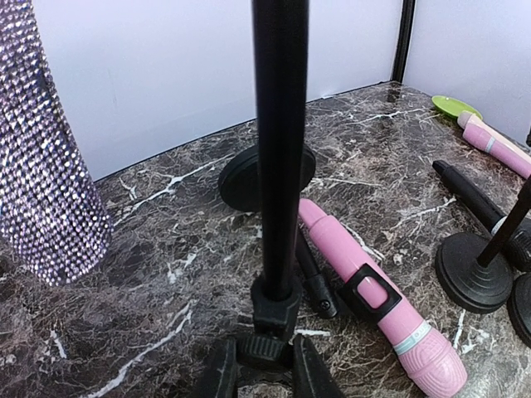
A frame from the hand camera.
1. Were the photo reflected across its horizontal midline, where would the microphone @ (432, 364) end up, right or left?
right
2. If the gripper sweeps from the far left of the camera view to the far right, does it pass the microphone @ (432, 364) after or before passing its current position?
after
